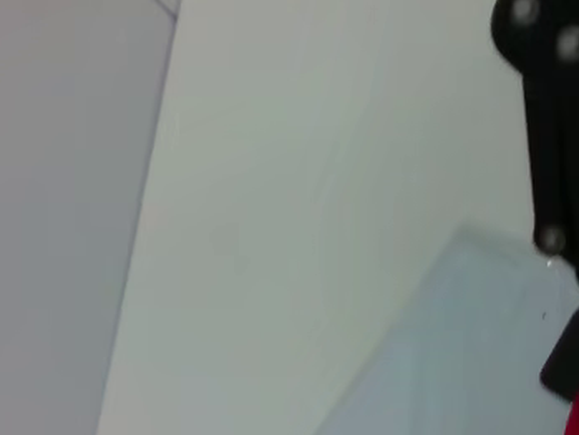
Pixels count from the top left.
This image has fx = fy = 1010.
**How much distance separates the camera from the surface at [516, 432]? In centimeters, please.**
Roughly 28 centimeters.

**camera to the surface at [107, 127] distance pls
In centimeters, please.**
The depth is 49 centimeters.

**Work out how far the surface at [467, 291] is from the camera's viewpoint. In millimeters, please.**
Close to 308 millimeters.

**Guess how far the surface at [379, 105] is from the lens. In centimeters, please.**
About 37 centimeters from the camera.

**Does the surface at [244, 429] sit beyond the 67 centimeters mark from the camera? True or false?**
False.

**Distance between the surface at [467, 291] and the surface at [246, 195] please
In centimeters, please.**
My estimate is 14 centimeters.

